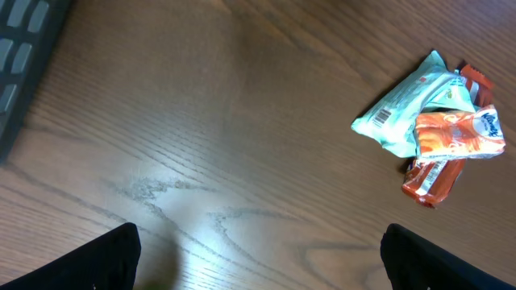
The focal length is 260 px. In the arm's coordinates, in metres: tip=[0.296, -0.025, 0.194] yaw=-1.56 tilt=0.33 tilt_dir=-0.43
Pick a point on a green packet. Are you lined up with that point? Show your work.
Green packet: pixel (432, 89)
Where the gripper would land: (232, 147)
Offset right in the picture ≈ 0.199 m
Offset up in the picture ≈ 0.066 m
Picture right, in the arm's axes = (cos(yaw), sin(yaw)) = (cos(-1.56), sin(-1.56)) = (0.011, -1.000)
Picture up, in the arm's axes = (-sin(yaw), cos(yaw)) = (1.000, 0.011)
Move = offset right * picture right + offset up * picture up = 0.199 * (0.011, -1.000) + 0.066 * (1.000, 0.011) = (0.068, -0.198) m
Target = tip + move = (0.296, -0.025) + (0.068, -0.198) = (0.364, -0.223) m
Length of the move = sqrt(0.068^2 + (-0.198)^2) = 0.209 m
Lined up (within 0.02 m)? 0.209 >= 0.02, so no
